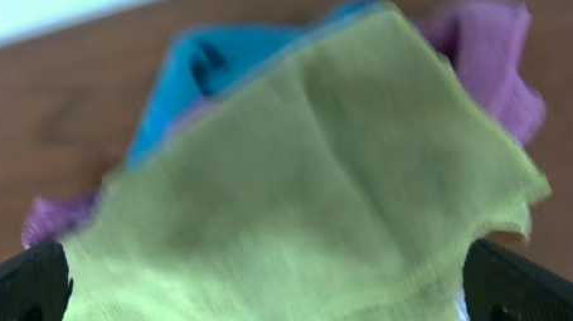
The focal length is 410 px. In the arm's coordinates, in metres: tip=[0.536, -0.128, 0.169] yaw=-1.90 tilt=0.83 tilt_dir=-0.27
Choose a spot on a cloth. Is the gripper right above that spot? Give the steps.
Cloth: pixel (276, 241)
Spot straight below the gripper: (274, 283)
Gap right in the picture ≈ 0.002 m
Gap up in the picture ≈ 0.016 m
Picture right, in the arm's axes = (cos(yaw), sin(yaw)) = (cos(-1.90), sin(-1.90)) = (-0.323, -0.946)
Picture up, in the arm's axes = (-sin(yaw), cos(yaw)) = (0.946, -0.323)
Move = gap right × picture right + gap up × picture up = 0.002 × (-0.323, -0.946) + 0.016 × (0.946, -0.323) = (0.014, -0.007) m
New position = tip + move = (0.536, -0.128) + (0.014, -0.007) = (0.550, -0.135) m
Length of the move = √(0.014² + (-0.007)²) = 0.016 m
Lined up (within 0.02 m)? 0.016 < 0.02, so yes
